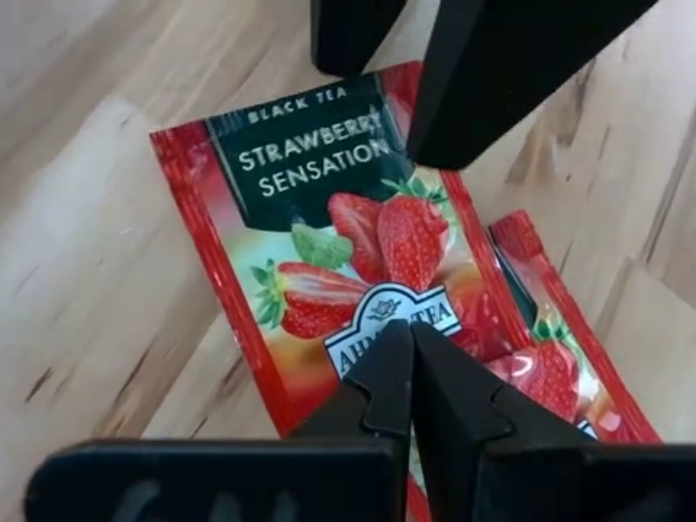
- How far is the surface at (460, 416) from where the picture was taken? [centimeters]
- About 6 cm
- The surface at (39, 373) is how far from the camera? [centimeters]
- About 8 cm
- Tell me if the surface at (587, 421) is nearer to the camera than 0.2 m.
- Yes
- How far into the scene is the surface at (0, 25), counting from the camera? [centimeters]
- About 8 cm
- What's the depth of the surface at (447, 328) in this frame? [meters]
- About 0.09 m
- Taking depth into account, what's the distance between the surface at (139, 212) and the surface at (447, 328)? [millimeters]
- About 60 mm
